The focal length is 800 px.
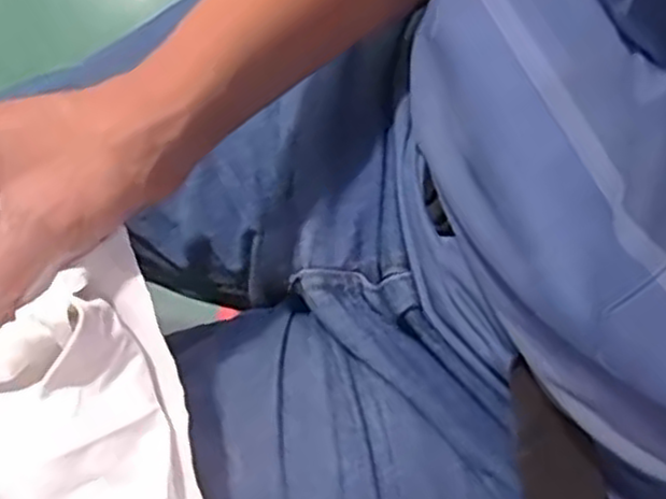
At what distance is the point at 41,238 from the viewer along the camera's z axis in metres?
0.288

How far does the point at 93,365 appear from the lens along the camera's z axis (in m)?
0.299

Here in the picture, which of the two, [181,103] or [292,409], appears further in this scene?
[292,409]

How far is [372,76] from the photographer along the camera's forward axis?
0.433 metres

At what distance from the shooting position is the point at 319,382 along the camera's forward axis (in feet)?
1.195

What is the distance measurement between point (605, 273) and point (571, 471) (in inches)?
4.40

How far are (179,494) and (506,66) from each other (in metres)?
0.195

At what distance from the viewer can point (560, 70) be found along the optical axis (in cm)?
27.6

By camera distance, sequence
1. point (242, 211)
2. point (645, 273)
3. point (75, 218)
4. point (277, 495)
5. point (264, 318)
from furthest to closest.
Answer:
point (242, 211)
point (264, 318)
point (277, 495)
point (75, 218)
point (645, 273)

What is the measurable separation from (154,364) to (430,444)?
126mm

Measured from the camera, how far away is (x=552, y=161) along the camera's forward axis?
0.276m

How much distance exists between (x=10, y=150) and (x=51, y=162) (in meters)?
0.016

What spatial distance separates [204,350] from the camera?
39.0 centimetres

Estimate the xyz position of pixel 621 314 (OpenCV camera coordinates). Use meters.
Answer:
(0.088, 0.021, 0.261)

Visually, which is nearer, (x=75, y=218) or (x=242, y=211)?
(x=75, y=218)

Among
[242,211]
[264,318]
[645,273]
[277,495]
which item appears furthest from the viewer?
[242,211]

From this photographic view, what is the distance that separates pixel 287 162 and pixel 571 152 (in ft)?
0.624

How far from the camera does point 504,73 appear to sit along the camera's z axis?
0.287m

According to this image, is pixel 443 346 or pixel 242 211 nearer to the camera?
pixel 443 346

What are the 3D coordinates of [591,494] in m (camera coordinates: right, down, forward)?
(0.106, 0.102, 0.341)

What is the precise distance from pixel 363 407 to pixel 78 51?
3.547 feet

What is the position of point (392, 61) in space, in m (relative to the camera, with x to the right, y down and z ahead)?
(0.029, -0.096, 0.432)

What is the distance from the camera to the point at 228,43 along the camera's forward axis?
319mm
